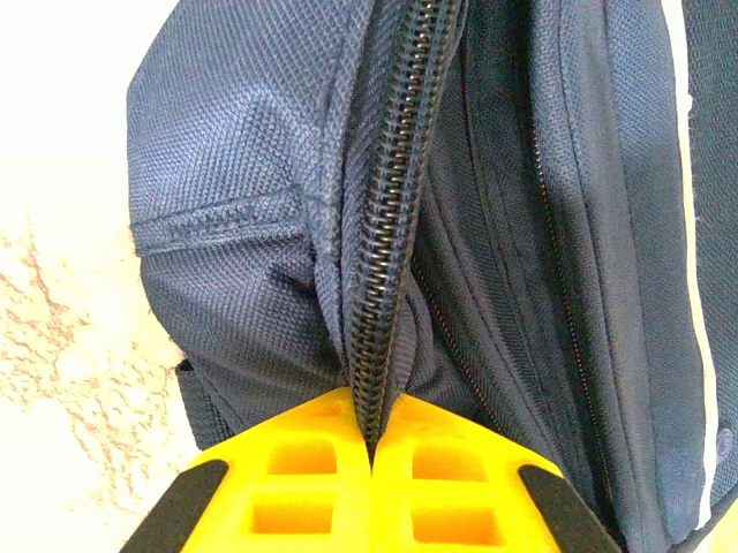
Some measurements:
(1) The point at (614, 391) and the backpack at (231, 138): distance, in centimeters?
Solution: 11.8 cm
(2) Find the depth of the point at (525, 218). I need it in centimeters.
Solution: 11.4 cm
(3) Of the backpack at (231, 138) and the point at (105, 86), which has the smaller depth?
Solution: the backpack at (231, 138)
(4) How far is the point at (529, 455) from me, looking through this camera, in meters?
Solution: 0.067 m
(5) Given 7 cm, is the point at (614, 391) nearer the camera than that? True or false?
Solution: false
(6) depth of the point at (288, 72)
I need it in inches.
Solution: 3.0 in
